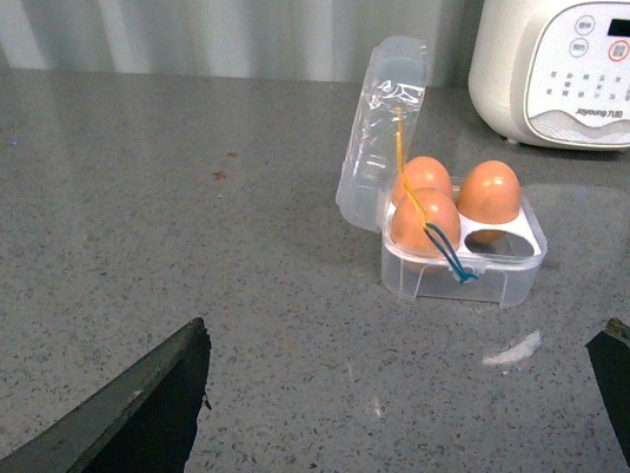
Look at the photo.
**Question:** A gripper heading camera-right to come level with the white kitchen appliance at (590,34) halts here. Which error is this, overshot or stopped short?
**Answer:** stopped short

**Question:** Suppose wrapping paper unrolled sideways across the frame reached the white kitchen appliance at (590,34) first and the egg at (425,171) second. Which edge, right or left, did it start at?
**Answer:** right

